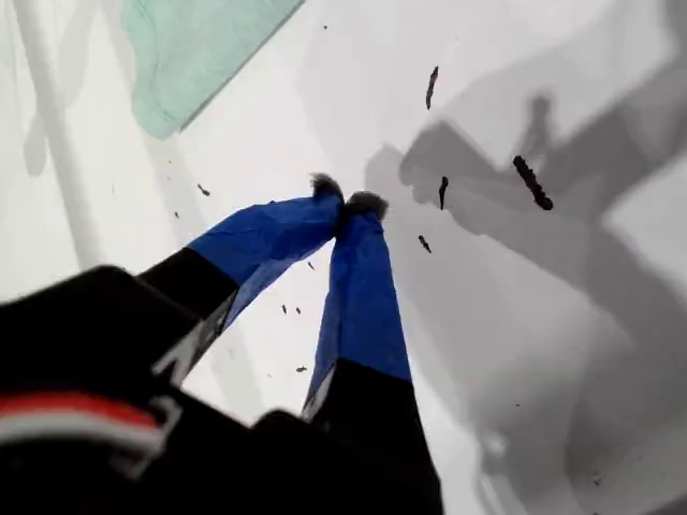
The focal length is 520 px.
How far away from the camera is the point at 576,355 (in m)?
0.129

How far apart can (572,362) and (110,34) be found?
0.224 metres

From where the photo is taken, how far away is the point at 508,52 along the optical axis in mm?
120

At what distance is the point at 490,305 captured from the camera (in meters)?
0.141

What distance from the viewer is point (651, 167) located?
0.351 ft

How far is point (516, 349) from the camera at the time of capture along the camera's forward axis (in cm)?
13.9

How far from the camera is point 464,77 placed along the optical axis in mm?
128

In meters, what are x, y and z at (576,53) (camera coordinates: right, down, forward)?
(0.049, -0.043, 0.110)

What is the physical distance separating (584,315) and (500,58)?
0.206ft

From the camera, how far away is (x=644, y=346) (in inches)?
4.64

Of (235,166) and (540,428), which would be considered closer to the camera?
(540,428)

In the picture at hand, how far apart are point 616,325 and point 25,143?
0.364m

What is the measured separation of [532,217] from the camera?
0.414ft

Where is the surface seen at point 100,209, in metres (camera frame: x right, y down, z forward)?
(-0.132, -0.027, 0.292)

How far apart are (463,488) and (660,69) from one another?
129 mm

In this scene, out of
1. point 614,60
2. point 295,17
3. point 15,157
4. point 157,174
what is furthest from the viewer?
point 15,157

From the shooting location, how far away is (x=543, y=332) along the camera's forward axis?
13.3 centimetres

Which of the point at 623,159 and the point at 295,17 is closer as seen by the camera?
the point at 623,159

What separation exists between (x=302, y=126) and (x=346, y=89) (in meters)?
0.022

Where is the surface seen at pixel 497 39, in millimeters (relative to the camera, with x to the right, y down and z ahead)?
(36, -50, 121)

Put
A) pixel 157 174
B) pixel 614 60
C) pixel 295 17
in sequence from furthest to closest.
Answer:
pixel 157 174
pixel 295 17
pixel 614 60

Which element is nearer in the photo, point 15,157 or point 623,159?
point 623,159
